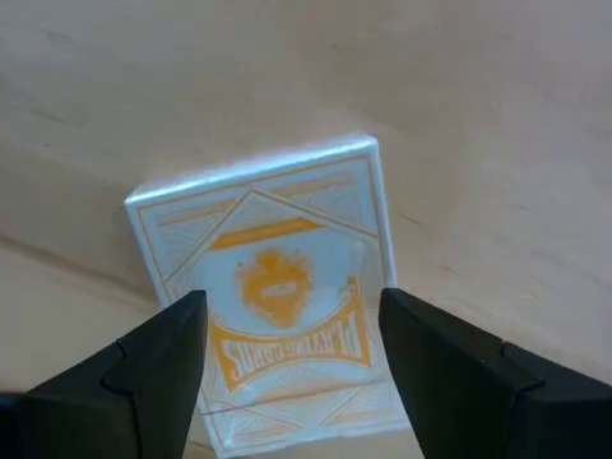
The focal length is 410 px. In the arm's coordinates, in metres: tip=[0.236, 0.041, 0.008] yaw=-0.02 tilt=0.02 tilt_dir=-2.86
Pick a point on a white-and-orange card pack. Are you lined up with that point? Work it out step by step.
White-and-orange card pack: at (262, 230)
Going straight down, the gripper lands at: (294, 288)
Offset right in the image ≈ -0.009 m
Offset up in the image ≈ 0.018 m
Image right, in the arm's axes = (cos(yaw), sin(yaw)) = (cos(-0.02), sin(-0.02)) = (1.000, -0.020)
Image up, in the arm's axes = (-sin(yaw), cos(yaw)) = (0.020, 1.000)
Move = offset right × image right + offset up × image up = -0.009 × (1.000, -0.020) + 0.018 × (0.020, 1.000) = (-0.009, 0.018) m
Target = tip + move = (0.236, 0.041) + (-0.009, 0.018) = (0.227, 0.059) m
Length of the move = √((-0.009)² + 0.018²) = 0.02012 m
Lined up (within 0.02 m)? 0.02012 ≥ 0.02, so no
